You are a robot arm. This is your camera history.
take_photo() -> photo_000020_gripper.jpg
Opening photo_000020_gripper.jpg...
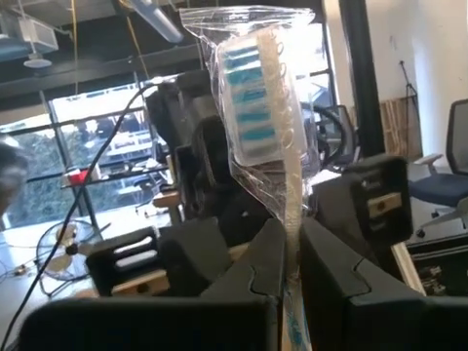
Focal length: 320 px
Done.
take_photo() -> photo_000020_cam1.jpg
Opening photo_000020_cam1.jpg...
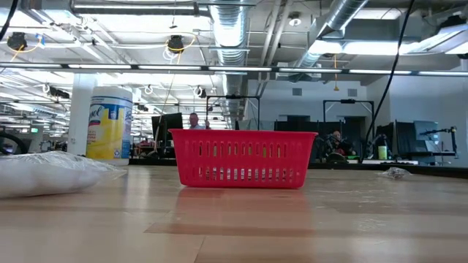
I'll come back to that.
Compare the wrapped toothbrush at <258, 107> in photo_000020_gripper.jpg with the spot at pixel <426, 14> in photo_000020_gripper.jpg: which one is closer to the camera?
the wrapped toothbrush at <258, 107> in photo_000020_gripper.jpg

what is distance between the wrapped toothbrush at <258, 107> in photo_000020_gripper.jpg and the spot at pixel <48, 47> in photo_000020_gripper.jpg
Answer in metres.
4.66 meters

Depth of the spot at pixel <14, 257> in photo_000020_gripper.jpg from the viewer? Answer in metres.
3.90 meters

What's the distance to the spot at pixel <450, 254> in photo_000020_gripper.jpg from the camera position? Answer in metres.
0.58 meters

